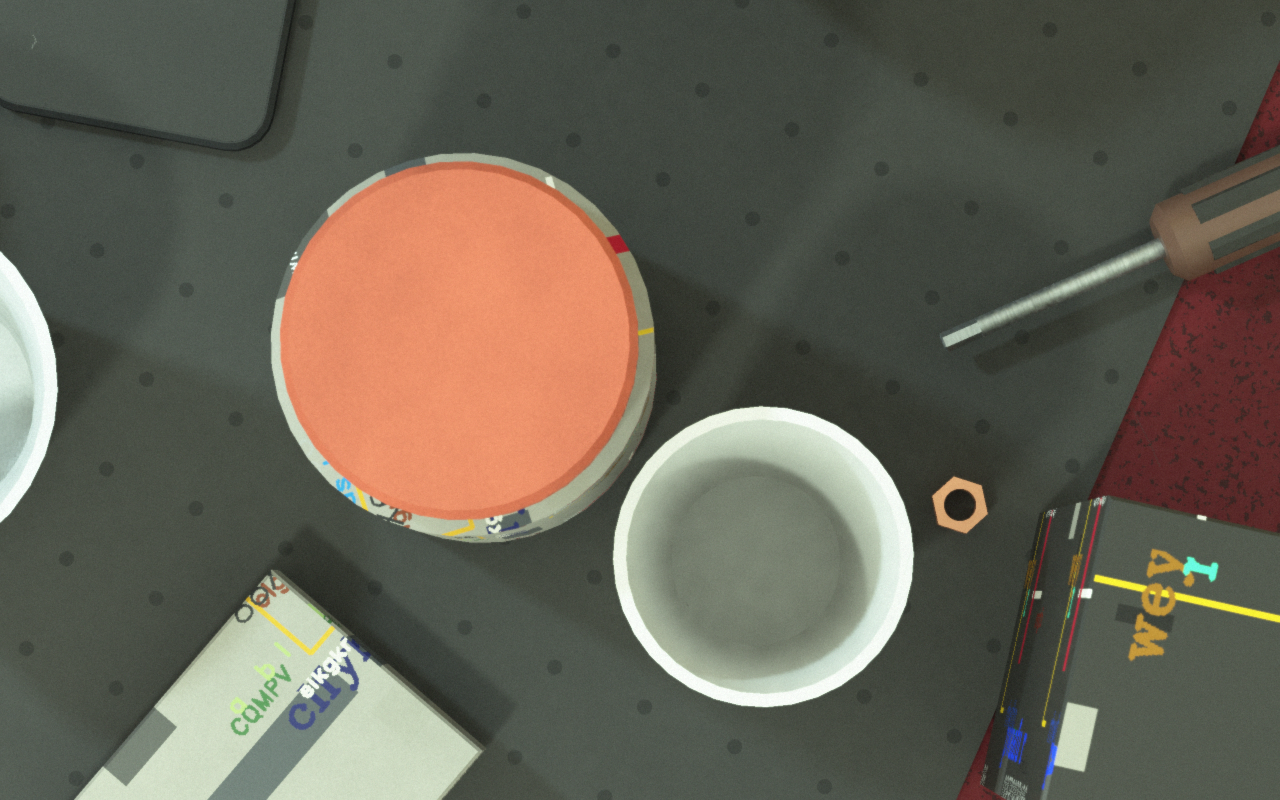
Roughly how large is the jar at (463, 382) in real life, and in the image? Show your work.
Actual size ~ 9.0 cm
Edge pixels: (463, 153), (463, 540)
Size in the image = 540 - 153 = 387 px
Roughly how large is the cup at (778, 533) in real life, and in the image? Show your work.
Actual size ~ 7.0 cm
Edge pixels: (680, 680), (846, 432)
Size in the image = sqrt((846 - 680)**2 + (680 - 432)**2) = 298 px
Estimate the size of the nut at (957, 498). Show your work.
Actual size ~ 1.5 cm
Edge pixels: (953, 477), (965, 533)
Size in the image = sqrt((965 - 953)**2 + (533 - 477)**2) = 57 px
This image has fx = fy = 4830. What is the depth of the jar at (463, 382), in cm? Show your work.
Depth = focal length * actual size / size in the image = 4830 * 9.0 / 387 = 112.3 cm
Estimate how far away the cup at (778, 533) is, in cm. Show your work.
Depth = focal length * actual size / size in the image = 4830 * 7.0 / 298 = 113.5 cm
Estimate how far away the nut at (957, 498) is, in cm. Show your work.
Depth = focal length * actual size / size in the image = 4830 * 1.5 / 57 = 127.1 cm
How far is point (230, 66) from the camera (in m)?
1.235
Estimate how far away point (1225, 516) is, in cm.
123.8
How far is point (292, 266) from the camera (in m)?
1.116
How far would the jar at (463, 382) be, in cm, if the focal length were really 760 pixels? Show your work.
Depth = focal length * actual size / size in the image = 760 * 9.0 / 387 = 17.7 cm
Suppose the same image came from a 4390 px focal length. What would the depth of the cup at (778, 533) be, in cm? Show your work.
Depth = focal length * actual size / size in the image = 4390 * 7.0 / 298 = 103.1 cm
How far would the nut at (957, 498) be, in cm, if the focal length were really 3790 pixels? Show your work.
Depth = focal length * actual size / size in the image = 3790 * 1.5 / 57 = 99.7 cm
